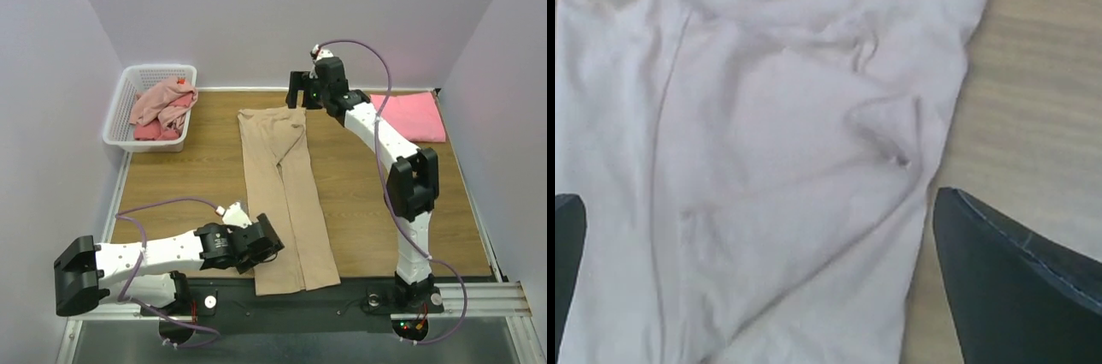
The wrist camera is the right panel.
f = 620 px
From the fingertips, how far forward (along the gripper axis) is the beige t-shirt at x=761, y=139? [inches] roughly 5 in
